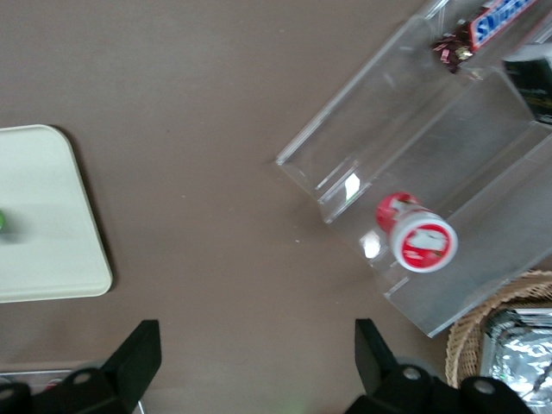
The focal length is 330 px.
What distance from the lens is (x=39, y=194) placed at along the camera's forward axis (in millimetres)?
475

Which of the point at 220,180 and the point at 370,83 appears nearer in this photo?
the point at 370,83

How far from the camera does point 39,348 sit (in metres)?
0.575

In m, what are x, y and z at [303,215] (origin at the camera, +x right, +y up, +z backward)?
(0.033, -0.011, -0.475)

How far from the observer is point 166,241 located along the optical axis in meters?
0.497

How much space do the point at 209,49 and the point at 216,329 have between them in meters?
0.423

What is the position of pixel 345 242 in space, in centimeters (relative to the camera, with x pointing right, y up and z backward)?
(9.5, -5.1, -48.5)

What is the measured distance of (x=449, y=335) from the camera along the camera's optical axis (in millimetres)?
538

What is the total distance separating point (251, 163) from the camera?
0.452 metres

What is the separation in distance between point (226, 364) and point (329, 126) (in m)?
0.435

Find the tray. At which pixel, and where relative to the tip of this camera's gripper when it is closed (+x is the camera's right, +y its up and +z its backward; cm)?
(43, 216), offset (-34.0, 4.1, -33.2)

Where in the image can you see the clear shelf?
(470,198)

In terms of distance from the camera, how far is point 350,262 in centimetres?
49.9

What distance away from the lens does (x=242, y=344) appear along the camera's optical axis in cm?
55.9

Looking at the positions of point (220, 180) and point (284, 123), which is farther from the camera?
point (220, 180)

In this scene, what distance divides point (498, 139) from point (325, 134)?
0.220 meters

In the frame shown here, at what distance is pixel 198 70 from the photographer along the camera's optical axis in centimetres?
41.3

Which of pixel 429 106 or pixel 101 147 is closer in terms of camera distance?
pixel 429 106

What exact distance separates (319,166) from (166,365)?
43.9 cm

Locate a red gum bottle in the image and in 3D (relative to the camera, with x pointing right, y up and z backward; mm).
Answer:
(416, 233), at (121, -23, -293)
